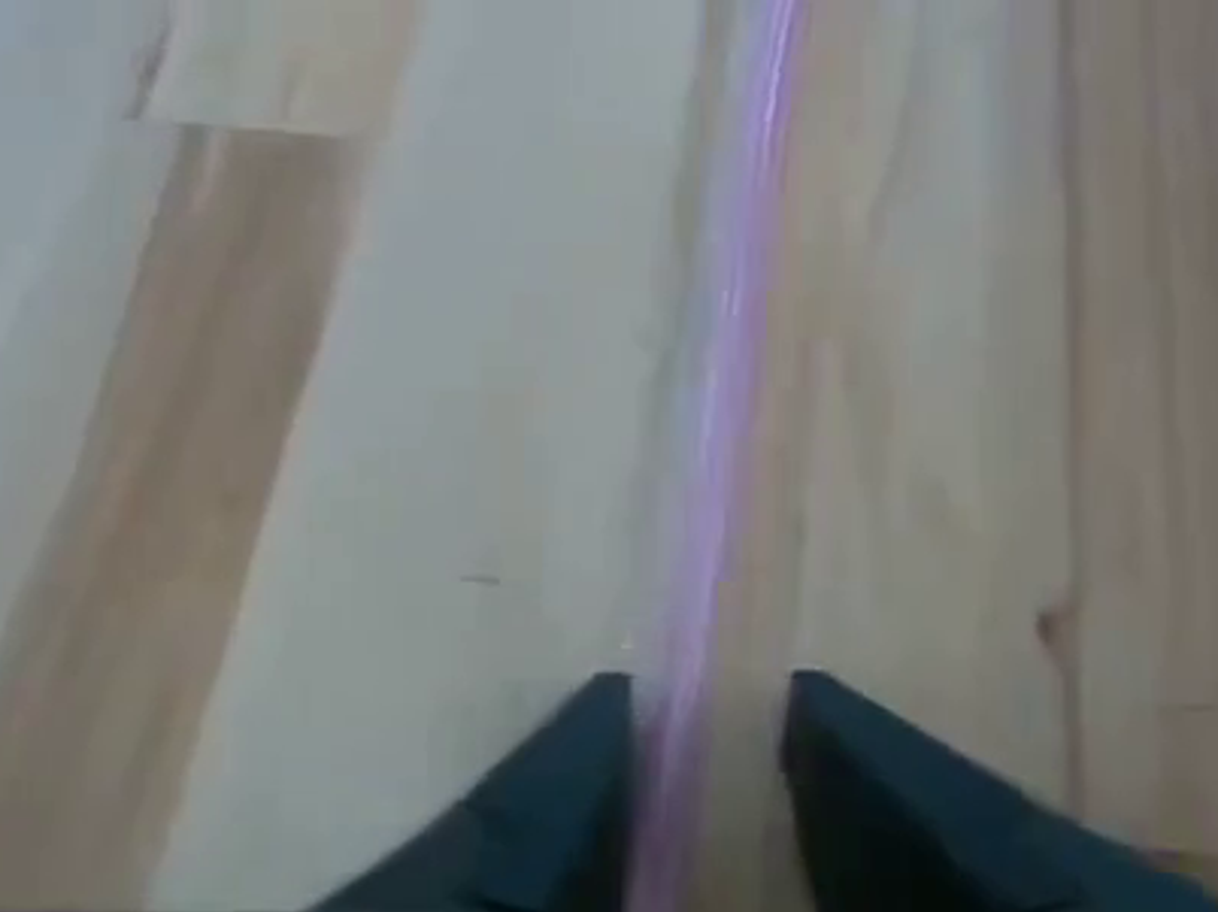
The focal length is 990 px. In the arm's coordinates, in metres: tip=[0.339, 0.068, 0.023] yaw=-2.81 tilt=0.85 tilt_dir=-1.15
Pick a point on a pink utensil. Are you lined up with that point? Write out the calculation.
Pink utensil: at (719, 365)
Going straight down, the gripper lands at: (718, 725)
Error right in the picture ≈ 0.002 m
Error up in the picture ≈ 0.036 m
Picture right, in the arm's axes = (cos(yaw), sin(yaw)) = (cos(-2.81), sin(-2.81)) = (-0.946, -0.326)
Picture up, in the arm's axes = (-sin(yaw), cos(yaw)) = (0.326, -0.946)
Move = error right × picture right + error up × picture up = 0.002 × (-0.946, -0.326) + 0.036 × (0.326, -0.946) = (0.010, -0.035) m
Target = tip + move = (0.339, 0.068) + (0.010, -0.035) = (0.349, 0.033) m
Distance to move = √(0.010² + (-0.035)²) = 0.036 m
Lined up (within 0.02 m)? 0.036 ≥ 0.02, so no
